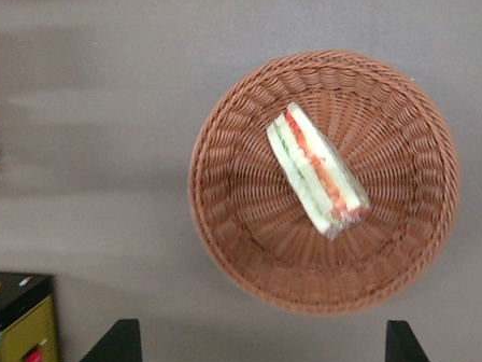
Depth aside, aligning with the sandwich near column 316, row 170 needs a move of 3.2 centimeters to the right and 3.2 centimeters up.
The distance from the camera to the sandwich near column 316, row 170 comes out to 40.3 centimeters.
